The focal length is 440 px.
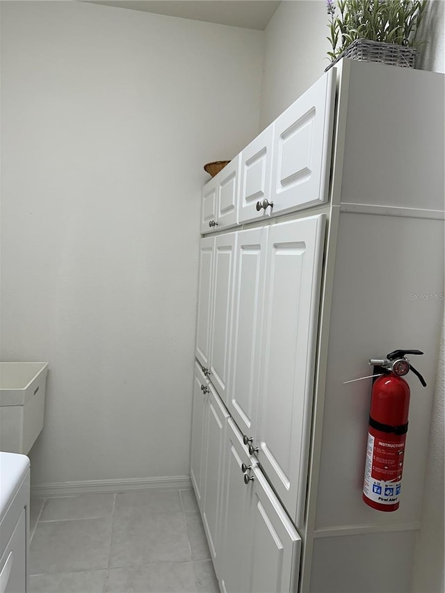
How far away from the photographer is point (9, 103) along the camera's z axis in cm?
237

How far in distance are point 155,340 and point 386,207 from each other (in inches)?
73.6

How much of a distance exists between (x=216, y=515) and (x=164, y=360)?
3.29ft

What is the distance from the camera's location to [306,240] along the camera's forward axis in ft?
3.50

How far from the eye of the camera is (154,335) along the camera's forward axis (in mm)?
2645

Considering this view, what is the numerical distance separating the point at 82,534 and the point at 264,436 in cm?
151

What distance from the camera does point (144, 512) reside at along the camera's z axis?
8.19ft

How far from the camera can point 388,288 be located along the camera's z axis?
1043mm

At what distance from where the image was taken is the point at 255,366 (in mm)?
1430

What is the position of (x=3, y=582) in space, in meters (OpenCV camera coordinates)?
(-0.51, 0.67, 1.02)

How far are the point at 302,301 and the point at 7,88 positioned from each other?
218 cm

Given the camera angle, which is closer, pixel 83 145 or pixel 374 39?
pixel 374 39

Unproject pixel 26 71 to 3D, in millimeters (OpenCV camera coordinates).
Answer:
(-1059, -1215, 2371)

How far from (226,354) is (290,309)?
721 mm

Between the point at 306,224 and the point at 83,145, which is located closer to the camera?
the point at 306,224

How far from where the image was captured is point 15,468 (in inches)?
45.8

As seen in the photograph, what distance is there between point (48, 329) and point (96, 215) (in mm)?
707

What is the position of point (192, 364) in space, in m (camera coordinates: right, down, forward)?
(-0.18, 0.42, 2.70)

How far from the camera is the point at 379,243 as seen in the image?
40.4 inches

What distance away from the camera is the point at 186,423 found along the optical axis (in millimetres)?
2738

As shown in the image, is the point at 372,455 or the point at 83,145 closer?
the point at 372,455
